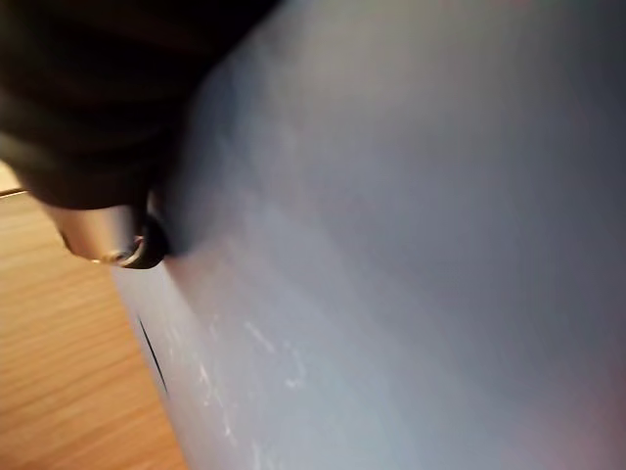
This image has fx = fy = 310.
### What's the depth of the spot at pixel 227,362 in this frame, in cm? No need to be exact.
10 centimetres

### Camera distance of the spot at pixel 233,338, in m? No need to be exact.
0.09 metres

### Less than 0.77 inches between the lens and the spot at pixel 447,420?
no

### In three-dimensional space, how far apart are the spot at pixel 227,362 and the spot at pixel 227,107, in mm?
75 millimetres

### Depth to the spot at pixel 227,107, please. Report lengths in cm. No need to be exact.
6 centimetres

